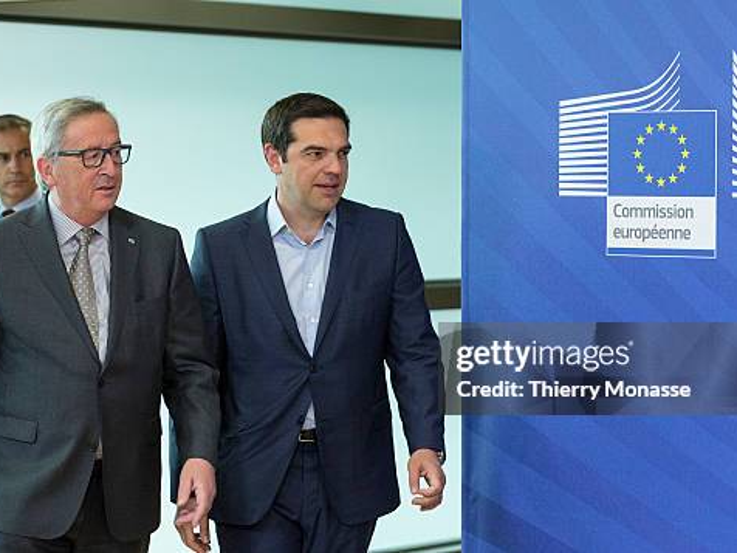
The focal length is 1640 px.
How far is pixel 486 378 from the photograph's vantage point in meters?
4.28

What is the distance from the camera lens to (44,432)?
4.14m

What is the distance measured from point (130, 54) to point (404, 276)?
272cm

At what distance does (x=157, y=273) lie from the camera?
14.1ft

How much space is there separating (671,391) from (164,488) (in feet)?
11.9

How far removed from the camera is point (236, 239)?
4.48 metres

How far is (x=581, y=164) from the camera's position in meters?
4.15

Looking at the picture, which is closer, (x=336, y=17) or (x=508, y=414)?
(x=508, y=414)

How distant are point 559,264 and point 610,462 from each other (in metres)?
0.52

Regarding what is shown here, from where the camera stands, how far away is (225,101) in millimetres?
7170

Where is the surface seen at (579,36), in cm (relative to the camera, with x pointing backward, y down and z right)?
(-417, -61, 54)

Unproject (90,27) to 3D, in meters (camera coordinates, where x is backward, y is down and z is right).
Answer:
(-6.72, -1.02, -1.14)

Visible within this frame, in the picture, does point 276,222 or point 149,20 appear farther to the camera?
point 149,20

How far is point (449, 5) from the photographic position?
7875 mm

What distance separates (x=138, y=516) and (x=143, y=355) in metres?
0.42

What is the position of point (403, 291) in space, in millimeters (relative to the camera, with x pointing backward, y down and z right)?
(-4517, 43, 96)

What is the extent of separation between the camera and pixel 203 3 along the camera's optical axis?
697 centimetres

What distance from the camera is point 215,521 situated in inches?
177

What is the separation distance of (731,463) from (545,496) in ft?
1.62

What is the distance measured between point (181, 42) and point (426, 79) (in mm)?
1389
